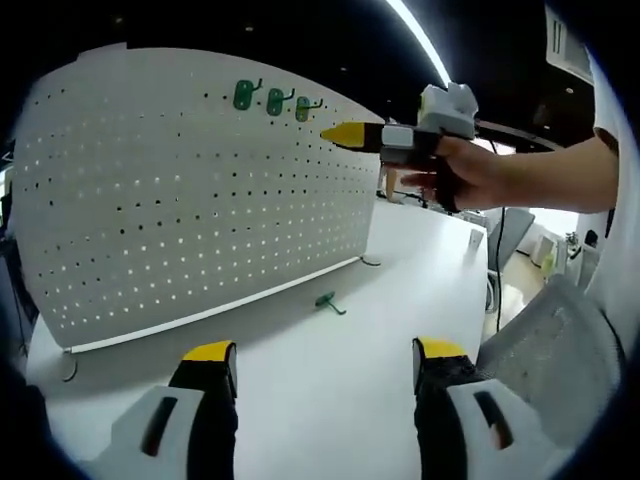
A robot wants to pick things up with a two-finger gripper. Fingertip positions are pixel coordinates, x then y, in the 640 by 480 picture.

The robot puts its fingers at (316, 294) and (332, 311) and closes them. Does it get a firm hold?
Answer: Yes

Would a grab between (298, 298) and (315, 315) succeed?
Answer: No

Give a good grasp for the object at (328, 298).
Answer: [[315, 295], [336, 307]]

